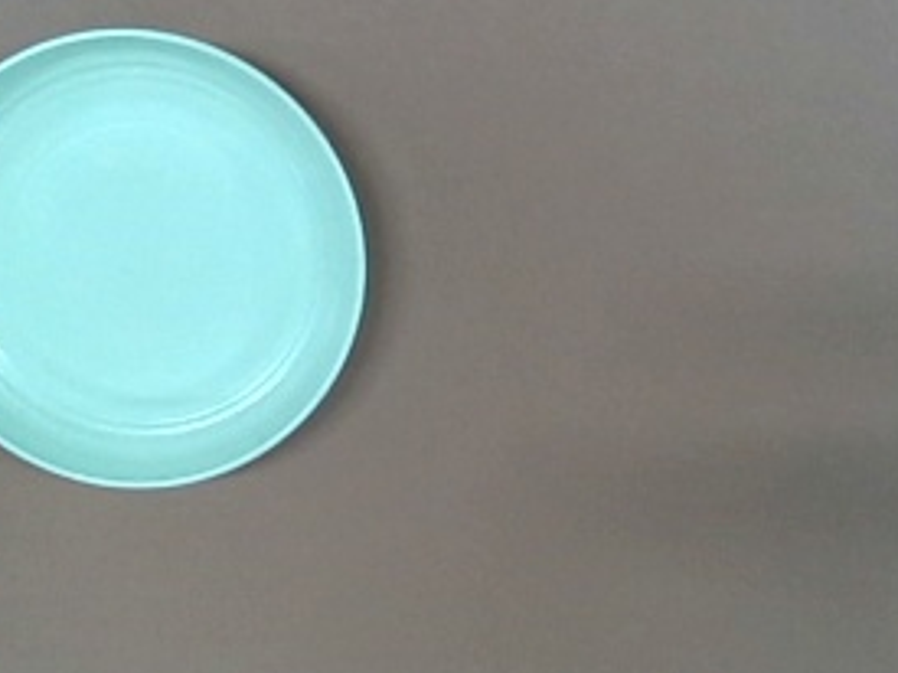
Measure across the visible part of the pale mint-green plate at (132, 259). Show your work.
True size: about 19.9 cm
Edges: (130, 31), (130, 485)
Apparent size = 485 - 31 = 454 px
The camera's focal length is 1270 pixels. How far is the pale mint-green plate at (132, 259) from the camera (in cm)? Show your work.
Depth = focal length * true size / apparent size = 1270 * 19.9 / 454 = 55.7 cm
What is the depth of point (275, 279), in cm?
55.5
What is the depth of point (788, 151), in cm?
54.8
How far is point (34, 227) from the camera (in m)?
0.552
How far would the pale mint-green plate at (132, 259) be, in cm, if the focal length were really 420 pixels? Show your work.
Depth = focal length * true size / apparent size = 420 * 19.9 / 454 = 18.4 cm
